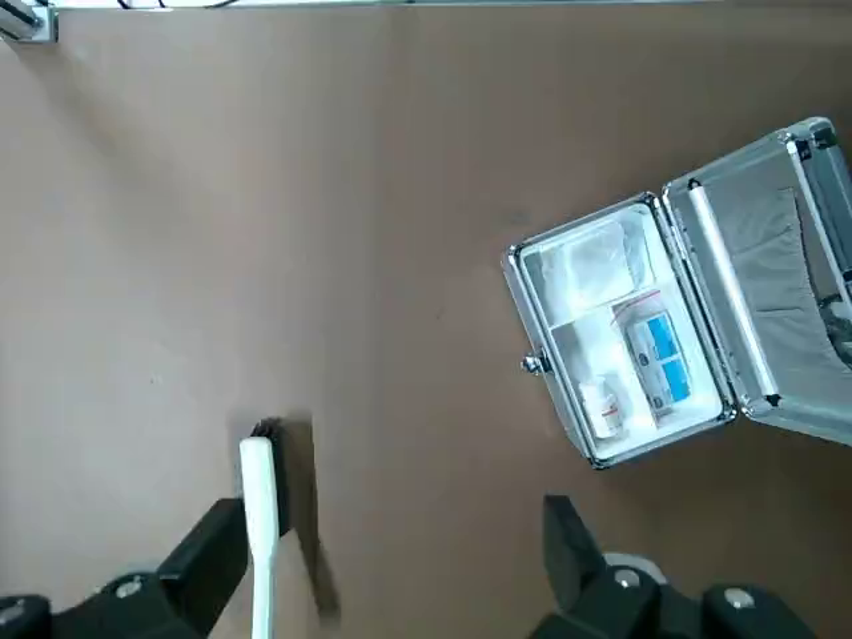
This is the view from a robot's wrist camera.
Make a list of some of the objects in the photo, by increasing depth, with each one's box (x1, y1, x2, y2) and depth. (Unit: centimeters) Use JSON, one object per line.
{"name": "silver first aid case", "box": [503, 117, 852, 467], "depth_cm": 47.1}
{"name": "clear plastic bag", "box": [540, 218, 654, 321], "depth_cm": 53.4}
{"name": "small white bottle", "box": [579, 375, 623, 439], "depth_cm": 54.1}
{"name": "white plastic packet", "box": [615, 292, 692, 415], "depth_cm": 54.8}

